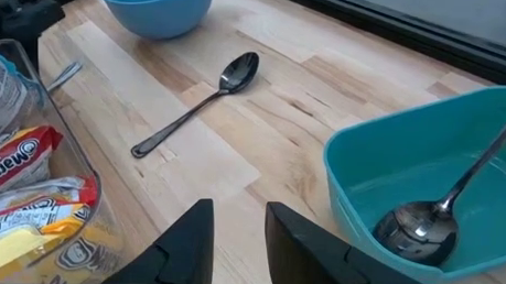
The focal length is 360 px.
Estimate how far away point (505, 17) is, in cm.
181.5
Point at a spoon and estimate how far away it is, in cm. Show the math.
Pixel: (240, 71)
Edge pixels: (143, 156), (258, 57)
Size in pixels = sqrt((258 - 143)^2 + (156 - 57)^2) = 152 px
Actual size: about 16.0 cm
Distance from the camera = focal length * actual size / size in pixels = 360 * 16.0 / 152 = 37.9 cm
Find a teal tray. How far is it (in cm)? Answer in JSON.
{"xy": [399, 157], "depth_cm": 26.8}
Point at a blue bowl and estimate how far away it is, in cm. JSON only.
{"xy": [174, 6], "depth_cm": 41.2}
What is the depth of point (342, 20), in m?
0.44
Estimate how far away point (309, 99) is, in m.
0.36
